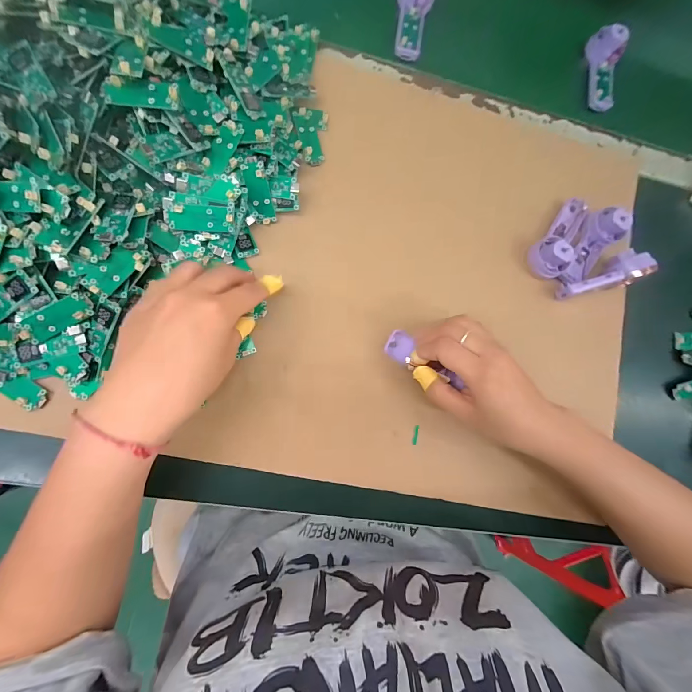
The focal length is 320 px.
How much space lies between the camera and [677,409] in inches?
13.56

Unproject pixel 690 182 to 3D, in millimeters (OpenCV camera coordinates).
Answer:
(403, -191, 373)

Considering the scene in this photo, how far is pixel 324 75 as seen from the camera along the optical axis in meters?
0.311

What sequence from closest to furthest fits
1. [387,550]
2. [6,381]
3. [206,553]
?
[6,381] → [387,550] → [206,553]

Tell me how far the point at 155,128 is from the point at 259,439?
25.8 centimetres

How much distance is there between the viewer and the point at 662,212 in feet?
1.246

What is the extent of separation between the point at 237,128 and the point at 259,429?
255 millimetres

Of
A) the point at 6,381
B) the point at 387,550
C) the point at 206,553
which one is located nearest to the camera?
the point at 6,381

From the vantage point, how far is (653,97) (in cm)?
75.6

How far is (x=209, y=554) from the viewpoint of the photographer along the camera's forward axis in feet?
1.091

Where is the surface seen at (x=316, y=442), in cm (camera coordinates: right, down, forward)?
(-2.7, 8.6, 28.4)

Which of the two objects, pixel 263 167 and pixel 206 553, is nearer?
pixel 263 167

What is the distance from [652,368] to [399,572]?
35.4 centimetres

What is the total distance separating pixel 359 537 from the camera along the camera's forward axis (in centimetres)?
31.0

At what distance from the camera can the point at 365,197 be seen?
32.0 cm

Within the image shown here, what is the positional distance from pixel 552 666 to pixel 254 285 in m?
0.316

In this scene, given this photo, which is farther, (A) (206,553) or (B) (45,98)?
(A) (206,553)

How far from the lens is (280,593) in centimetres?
22.0

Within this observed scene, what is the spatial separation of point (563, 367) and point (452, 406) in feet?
0.478

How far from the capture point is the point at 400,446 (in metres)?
0.291

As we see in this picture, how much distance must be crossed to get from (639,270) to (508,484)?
240mm

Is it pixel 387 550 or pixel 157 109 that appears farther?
pixel 387 550

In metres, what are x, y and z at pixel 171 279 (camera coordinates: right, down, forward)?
(-0.117, -0.045, 0.215)
